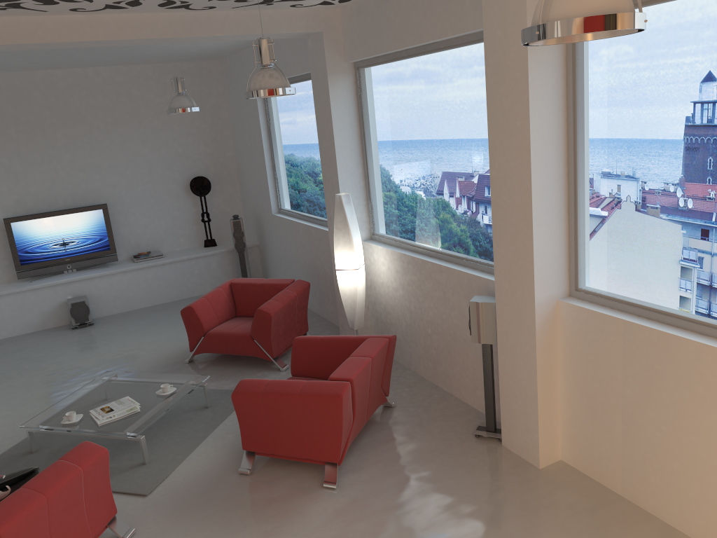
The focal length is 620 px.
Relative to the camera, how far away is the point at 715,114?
3.07 m

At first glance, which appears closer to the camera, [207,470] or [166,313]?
[207,470]

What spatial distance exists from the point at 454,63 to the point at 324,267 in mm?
3441

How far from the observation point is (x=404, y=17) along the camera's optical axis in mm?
5053

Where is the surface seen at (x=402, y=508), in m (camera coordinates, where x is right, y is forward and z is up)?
(0.29, 4.08, -1.57)

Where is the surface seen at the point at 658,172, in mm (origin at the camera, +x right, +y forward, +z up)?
(1652, 3419, 530)

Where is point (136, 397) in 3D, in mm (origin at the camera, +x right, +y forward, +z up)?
(-1961, 5476, -1133)

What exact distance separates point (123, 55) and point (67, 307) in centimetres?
356

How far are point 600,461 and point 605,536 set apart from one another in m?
0.56

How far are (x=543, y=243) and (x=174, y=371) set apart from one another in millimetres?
4395

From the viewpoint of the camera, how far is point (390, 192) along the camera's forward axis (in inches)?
240

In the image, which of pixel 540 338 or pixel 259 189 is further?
pixel 259 189

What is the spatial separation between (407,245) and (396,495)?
8.13 feet

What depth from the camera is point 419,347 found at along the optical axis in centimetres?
593

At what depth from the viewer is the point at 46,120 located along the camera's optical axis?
28.8 ft

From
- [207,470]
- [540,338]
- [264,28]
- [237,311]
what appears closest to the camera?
[540,338]

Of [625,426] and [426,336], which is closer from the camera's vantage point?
[625,426]

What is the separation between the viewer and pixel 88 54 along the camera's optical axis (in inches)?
297

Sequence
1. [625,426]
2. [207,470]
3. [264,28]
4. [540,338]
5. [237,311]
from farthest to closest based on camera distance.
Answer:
1. [237,311]
2. [264,28]
3. [207,470]
4. [540,338]
5. [625,426]

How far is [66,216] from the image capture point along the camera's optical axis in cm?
890

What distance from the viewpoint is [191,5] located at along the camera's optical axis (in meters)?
5.07

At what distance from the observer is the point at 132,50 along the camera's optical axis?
7.57 m

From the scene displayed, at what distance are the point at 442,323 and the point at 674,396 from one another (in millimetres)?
2275
